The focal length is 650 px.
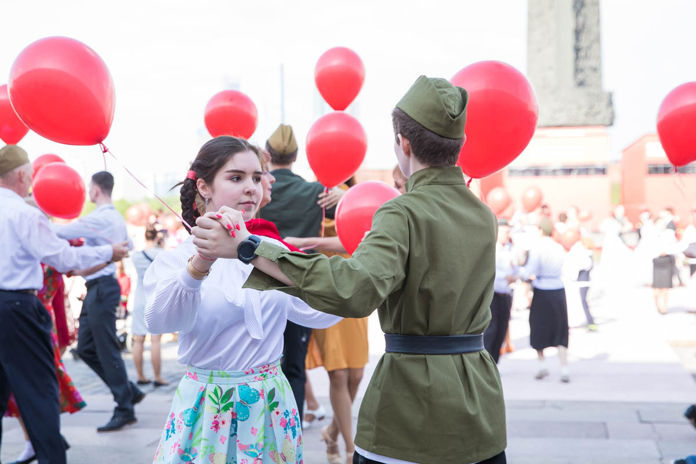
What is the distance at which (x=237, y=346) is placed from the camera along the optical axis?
2221 millimetres

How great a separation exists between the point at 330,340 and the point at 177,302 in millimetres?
2390

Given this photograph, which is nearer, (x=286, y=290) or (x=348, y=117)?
(x=286, y=290)

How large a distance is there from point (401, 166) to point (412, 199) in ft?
0.65

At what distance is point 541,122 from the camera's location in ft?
75.7

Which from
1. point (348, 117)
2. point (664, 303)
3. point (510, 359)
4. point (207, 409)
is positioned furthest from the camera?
point (664, 303)

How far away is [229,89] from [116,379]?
2.63 m

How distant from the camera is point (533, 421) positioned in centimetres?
550

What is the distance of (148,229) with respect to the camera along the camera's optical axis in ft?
23.7

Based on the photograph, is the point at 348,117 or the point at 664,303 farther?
the point at 664,303

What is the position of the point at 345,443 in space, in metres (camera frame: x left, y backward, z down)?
(0.01, -4.14, 1.35)

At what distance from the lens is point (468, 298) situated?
1.94 meters

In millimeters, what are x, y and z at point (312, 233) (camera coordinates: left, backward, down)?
(233, -4309, 10)

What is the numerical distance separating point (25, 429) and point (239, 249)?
3.51m

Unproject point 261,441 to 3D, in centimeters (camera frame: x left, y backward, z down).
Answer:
(29, -216, 69)

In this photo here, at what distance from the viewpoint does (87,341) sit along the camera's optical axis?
559 cm

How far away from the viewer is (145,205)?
13.6m

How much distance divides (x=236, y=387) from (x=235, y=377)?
4 centimetres

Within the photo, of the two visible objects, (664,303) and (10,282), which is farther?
(664,303)

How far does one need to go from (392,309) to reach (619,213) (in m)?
16.2

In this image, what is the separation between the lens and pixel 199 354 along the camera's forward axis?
2.23 metres

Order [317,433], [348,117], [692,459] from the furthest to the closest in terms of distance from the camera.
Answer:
[317,433], [348,117], [692,459]

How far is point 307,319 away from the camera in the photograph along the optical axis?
2.36 m
